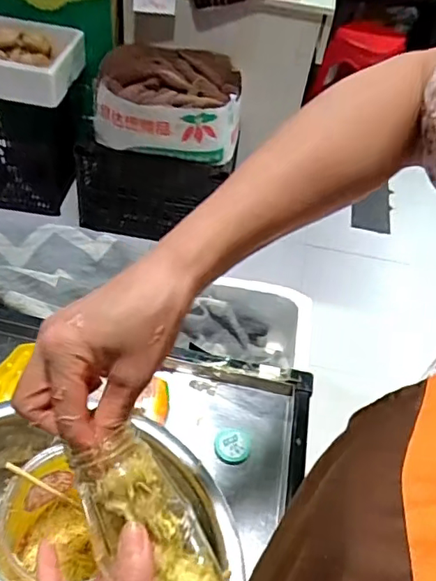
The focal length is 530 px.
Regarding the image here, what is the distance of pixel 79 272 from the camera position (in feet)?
4.247

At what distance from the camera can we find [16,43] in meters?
1.834

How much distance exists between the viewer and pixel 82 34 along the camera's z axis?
182.6cm

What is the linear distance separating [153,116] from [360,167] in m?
1.590

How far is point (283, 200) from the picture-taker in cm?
33.4

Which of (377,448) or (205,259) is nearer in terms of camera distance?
(377,448)

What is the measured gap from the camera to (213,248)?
0.302 metres

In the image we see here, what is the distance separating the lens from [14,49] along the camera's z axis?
1.826 m

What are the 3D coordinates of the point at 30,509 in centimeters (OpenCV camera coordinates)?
(-19.1, 22.2, 51.5)

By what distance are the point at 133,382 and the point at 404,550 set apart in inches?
6.13

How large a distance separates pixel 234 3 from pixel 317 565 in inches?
84.15

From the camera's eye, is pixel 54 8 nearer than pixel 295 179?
No

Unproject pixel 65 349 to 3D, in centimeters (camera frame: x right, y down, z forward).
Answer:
(-8.0, 3.1, 27.3)

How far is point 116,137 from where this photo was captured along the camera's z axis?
75.46 inches

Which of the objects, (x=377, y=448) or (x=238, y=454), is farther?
(x=238, y=454)

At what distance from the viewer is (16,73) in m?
1.712

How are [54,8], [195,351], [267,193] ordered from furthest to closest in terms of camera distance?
[54,8] > [195,351] > [267,193]

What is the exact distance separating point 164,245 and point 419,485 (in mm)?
181

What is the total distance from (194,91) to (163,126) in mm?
252

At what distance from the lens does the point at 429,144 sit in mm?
344

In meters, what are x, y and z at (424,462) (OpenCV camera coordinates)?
(0.080, 0.067, 0.208)

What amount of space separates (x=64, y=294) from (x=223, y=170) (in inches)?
40.22

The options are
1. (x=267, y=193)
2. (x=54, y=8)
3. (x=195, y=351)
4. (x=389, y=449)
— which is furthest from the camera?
(x=54, y=8)
